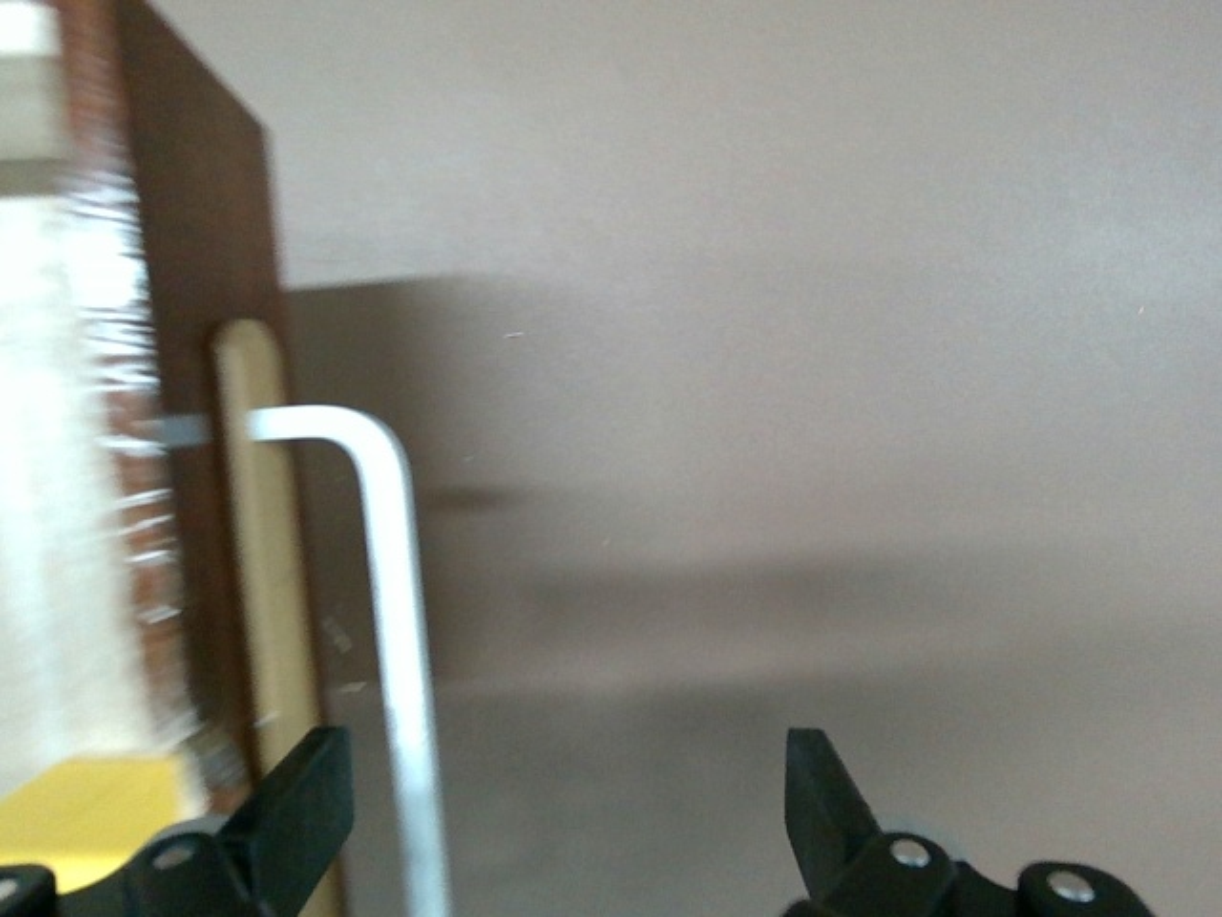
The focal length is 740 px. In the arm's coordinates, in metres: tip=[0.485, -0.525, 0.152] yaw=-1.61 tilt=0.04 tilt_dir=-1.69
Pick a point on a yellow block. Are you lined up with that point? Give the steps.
Yellow block: pixel (86, 812)
Going straight down, the gripper lands at: (579, 577)
Error right in the picture ≈ -0.119 m
Error up in the picture ≈ -0.021 m
Picture right, in the arm's axes = (cos(yaw), sin(yaw)) = (cos(-1.61), sin(-1.61)) = (-0.039, -0.999)
Picture up, in the arm's axes = (-sin(yaw), cos(yaw)) = (0.999, -0.039)
Move = error right × picture right + error up × picture up = -0.119 × (-0.039, -0.999) + (-0.021) × (0.999, -0.039) = (-0.016, 0.120) m
New position = tip + move = (0.485, -0.525) + (-0.016, 0.120) = (0.469, -0.405) m
Length of the move = √((-0.016)² + 0.120²) = 0.121 m
Lined up (within 0.02 m)? 0.121 ≥ 0.02, so no
